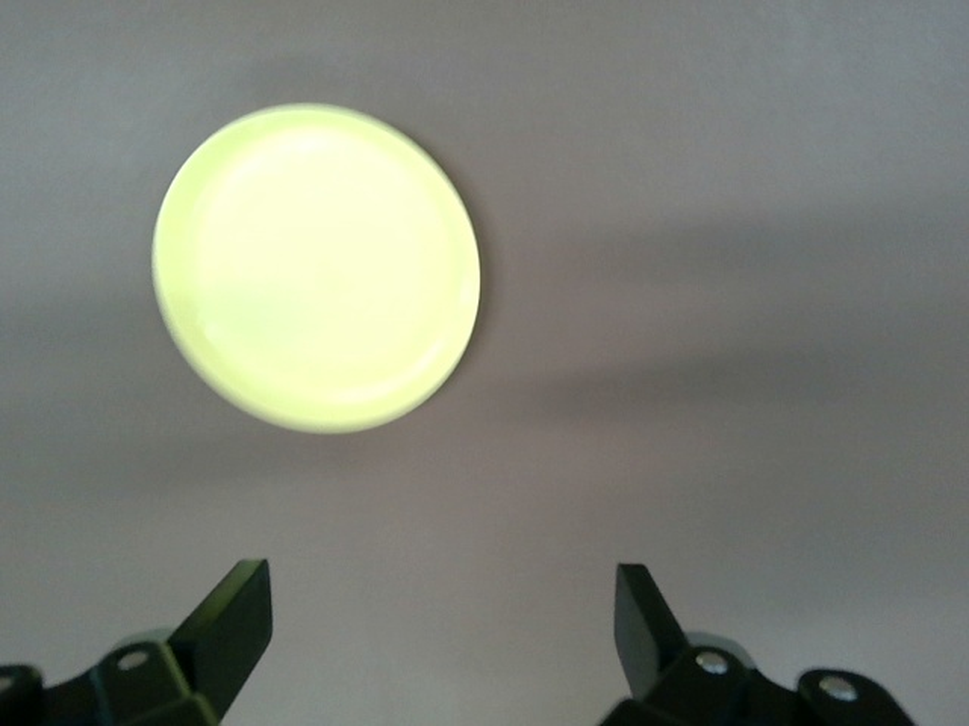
Tell me how much farther the gripper must advance to line up with the yellow plate near (318, 276). Roughly is fine.
=> about 20 centimeters
In the image from the wrist camera, what shift lines the gripper up on the yellow plate near (318, 276)? Roughly is fine.
=> 9 centimeters left and 9 centimeters up
